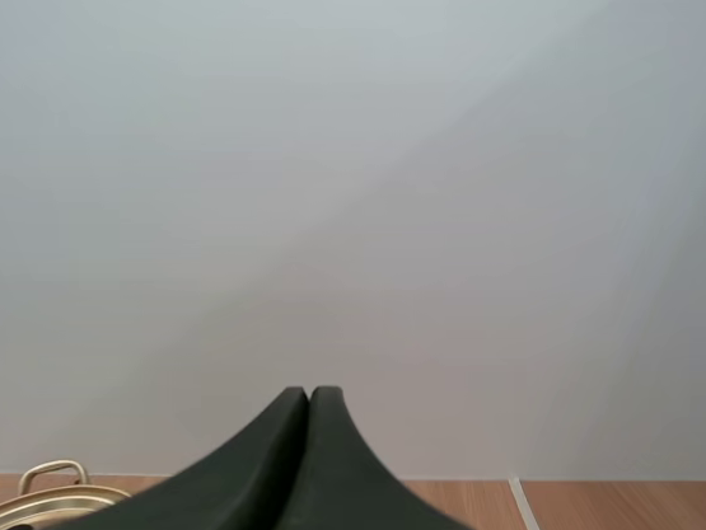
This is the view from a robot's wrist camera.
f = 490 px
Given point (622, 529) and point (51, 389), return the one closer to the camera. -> Point (622, 529)
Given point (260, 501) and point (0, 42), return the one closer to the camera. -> Point (260, 501)
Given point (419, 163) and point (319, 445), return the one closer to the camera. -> Point (319, 445)
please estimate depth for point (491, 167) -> 0.453 meters
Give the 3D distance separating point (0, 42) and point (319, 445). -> 0.521 meters
